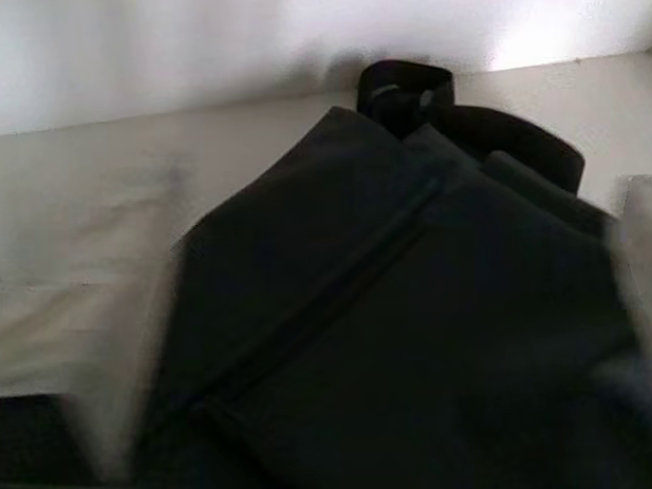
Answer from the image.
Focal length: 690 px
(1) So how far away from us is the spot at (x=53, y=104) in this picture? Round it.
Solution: Somewhere near 46 centimeters.
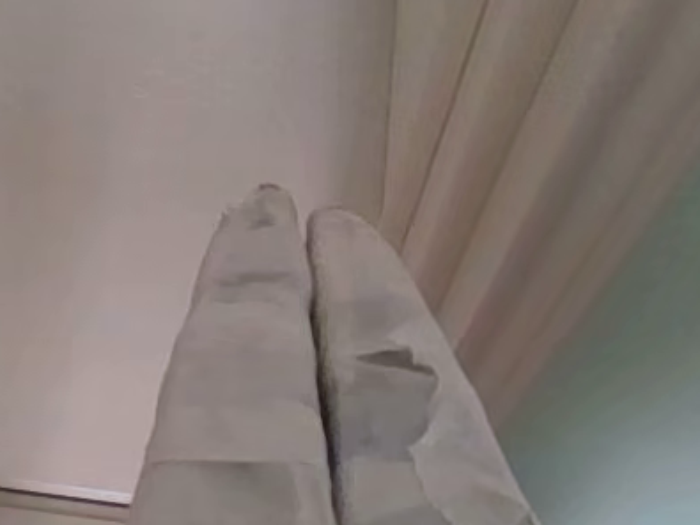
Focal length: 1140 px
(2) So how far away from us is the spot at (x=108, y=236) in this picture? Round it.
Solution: Somewhere near 69 centimeters.
